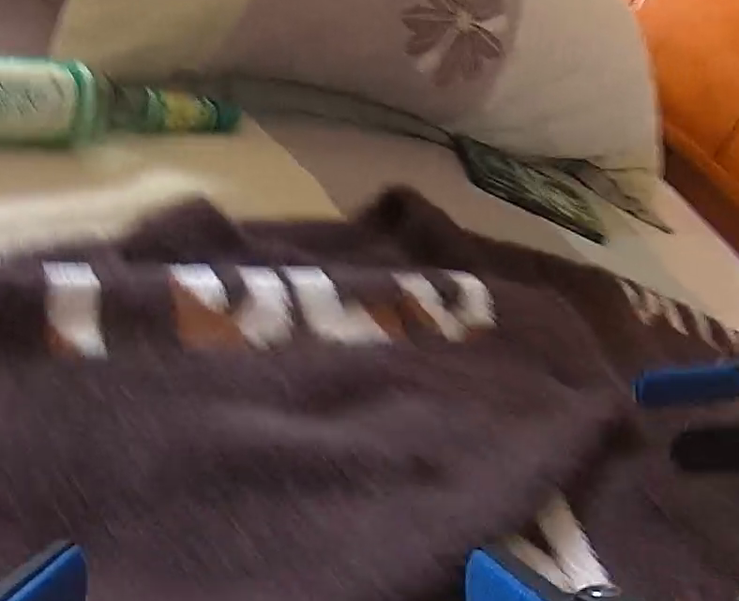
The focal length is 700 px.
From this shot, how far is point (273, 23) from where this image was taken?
43.5 cm

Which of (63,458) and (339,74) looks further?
(339,74)

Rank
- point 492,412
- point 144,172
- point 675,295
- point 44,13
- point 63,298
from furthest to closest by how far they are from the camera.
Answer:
1. point 675,295
2. point 44,13
3. point 144,172
4. point 492,412
5. point 63,298

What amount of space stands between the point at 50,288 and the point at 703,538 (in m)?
0.326

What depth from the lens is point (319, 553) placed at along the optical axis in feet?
0.662

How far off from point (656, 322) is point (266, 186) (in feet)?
0.979

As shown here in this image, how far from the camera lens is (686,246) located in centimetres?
75.8

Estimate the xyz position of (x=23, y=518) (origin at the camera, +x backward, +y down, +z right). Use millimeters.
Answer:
(-160, 56, -90)

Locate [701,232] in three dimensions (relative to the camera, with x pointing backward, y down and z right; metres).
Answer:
(-0.844, -0.098, 0.436)

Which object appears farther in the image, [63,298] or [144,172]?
[144,172]

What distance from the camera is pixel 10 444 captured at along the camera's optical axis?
0.575 feet

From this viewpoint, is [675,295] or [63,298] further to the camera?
[675,295]

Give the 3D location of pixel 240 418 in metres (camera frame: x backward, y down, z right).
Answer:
(-0.231, 0.040, -0.043)

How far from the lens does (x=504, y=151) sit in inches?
24.90

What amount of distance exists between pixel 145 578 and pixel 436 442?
13.7cm

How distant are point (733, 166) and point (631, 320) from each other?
601 millimetres

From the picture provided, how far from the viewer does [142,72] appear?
0.404 m

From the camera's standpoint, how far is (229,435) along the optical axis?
0.222 metres

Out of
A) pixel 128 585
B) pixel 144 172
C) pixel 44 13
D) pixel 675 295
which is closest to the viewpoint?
pixel 128 585

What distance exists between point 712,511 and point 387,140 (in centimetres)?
35.9

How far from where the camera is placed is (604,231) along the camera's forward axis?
2.059ft

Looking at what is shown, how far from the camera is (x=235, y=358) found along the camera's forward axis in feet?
0.831

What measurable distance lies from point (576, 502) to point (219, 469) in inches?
6.65
